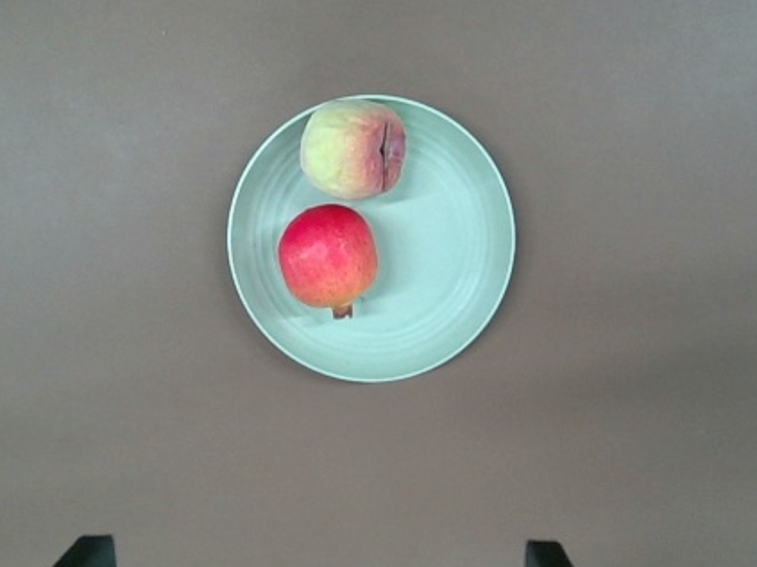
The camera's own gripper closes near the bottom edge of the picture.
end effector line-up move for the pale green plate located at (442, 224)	Right by 71 mm and up by 77 mm
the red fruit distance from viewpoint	488 mm
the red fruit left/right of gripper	Left
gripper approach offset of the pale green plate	409 mm
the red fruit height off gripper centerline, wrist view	Up by 61 mm
